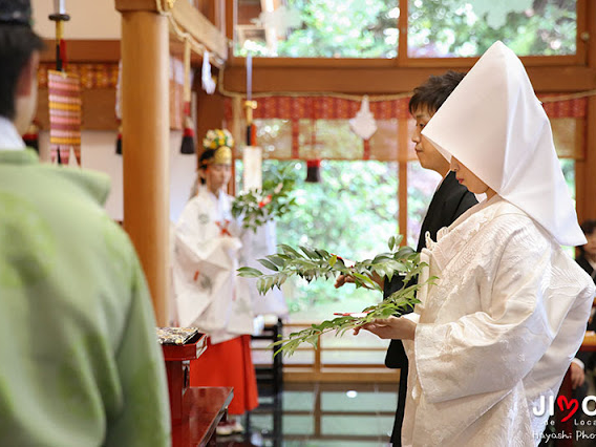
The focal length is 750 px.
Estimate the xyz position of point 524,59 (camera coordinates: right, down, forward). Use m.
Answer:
(1.80, -1.31, 5.97)

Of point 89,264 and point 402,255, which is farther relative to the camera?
point 402,255

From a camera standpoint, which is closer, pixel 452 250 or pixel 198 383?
pixel 452 250

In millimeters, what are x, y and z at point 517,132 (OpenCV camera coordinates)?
(532, -220, 1814)

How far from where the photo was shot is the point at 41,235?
2.65 ft

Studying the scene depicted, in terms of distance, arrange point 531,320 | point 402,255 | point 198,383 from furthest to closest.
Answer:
point 198,383 > point 402,255 > point 531,320

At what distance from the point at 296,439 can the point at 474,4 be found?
3.56 m

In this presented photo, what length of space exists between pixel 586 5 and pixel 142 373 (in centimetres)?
593

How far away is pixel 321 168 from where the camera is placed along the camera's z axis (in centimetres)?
621

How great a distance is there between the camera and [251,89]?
605cm

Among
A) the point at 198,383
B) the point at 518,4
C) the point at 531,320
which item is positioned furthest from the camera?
the point at 518,4

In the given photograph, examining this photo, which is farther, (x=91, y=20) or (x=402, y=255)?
(x=91, y=20)

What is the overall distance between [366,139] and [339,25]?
0.96 metres

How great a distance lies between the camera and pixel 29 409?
79 centimetres

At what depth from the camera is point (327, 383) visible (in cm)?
615

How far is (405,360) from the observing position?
235 centimetres

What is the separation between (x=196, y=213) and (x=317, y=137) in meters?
1.58

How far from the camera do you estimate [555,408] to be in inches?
144

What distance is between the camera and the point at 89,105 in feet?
18.5

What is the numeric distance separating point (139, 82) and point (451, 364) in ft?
8.24

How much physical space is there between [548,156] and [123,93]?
2.49 m

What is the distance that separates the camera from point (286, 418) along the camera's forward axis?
5068mm

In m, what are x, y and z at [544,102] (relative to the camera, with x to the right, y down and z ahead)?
(1.96, -0.97, 5.97)
